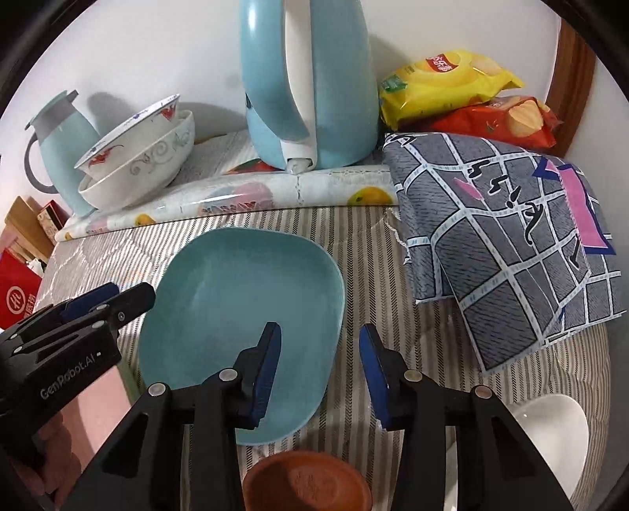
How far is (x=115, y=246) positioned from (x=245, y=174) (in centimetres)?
20.1

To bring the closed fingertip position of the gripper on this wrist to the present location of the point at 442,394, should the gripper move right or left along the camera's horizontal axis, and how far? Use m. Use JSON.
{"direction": "right", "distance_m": 0.039}

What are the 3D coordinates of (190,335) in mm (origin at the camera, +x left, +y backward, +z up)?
(100, -163, -53)

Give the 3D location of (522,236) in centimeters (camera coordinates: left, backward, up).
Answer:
(-15.3, -13.4, 2.4)

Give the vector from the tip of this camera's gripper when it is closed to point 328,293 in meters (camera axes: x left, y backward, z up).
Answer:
(-0.005, -0.031, 0.019)

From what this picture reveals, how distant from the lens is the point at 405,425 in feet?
0.199

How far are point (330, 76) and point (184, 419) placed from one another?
23.3 cm

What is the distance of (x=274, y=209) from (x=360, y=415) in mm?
186

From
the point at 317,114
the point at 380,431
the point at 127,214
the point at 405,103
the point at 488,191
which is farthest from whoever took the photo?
the point at 127,214

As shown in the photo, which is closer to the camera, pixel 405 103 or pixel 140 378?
pixel 140 378

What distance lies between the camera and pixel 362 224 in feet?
0.665

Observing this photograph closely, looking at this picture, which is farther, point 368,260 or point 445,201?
point 368,260

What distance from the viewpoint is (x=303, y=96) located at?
6.21 inches

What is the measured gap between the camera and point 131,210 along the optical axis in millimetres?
225

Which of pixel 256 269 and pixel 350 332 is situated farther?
pixel 256 269

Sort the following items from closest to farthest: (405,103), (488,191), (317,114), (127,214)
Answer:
1. (488,191)
2. (317,114)
3. (405,103)
4. (127,214)

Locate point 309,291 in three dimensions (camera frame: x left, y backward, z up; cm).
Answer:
(0.7, -16.7, -1.6)

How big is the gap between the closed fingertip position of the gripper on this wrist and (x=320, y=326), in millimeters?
28

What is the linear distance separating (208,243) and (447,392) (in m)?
0.186

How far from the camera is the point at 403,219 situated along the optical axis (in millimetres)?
169

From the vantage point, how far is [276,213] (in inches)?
8.59

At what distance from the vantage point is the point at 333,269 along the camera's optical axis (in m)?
0.152

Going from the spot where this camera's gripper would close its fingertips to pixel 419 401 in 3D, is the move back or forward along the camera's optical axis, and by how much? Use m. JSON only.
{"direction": "back", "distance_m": 0.068}

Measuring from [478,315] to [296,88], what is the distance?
0.200 metres

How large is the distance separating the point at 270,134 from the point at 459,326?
0.228 meters

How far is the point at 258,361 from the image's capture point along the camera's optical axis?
86mm

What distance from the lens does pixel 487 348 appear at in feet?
0.327
